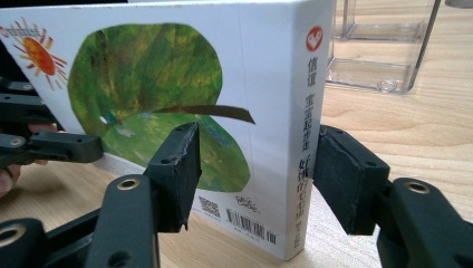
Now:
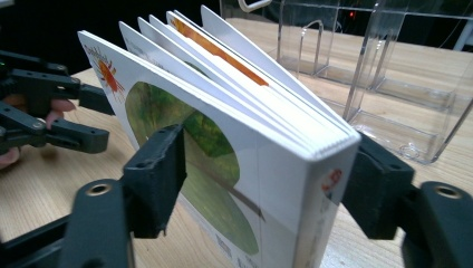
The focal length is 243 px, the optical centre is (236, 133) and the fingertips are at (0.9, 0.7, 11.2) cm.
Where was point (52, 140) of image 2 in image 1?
[37, 155]
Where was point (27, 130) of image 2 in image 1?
[5, 150]
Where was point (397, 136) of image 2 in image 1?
[374, 74]
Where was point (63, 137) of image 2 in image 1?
[47, 152]
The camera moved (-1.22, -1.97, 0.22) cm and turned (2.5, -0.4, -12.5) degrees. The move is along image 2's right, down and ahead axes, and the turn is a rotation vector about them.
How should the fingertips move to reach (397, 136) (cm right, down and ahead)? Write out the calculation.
In image 1: (374, 74)
Lens distortion: small
Without the rotation = (374, 74) rotated by (-2.5, 0.4, 12.5) degrees = (384, 116)
Disparity in y = 116 - 136 = -20 px
Pixels from centre = 116 - 133 = -17 px
Depth = (focal length * move down - pixels from centre * move ahead) / disparity = (243 * (-1.97) - (-17) * 0.22) / (-20) = (-478.71 - (-3.74)) / (-20) = -474.97 / (-20) = 23.7 cm
Right of the camera ≈ 15.9 cm
Down from the camera ≈ 0.3 cm
Offset = (right, down, depth) - fingertips = (15.9, 0.3, 23.7) - (0.9, 0.7, 11.2) = (15.0, -0.4, 12.5) cm
If I closed now, would that point be between the fingertips? no
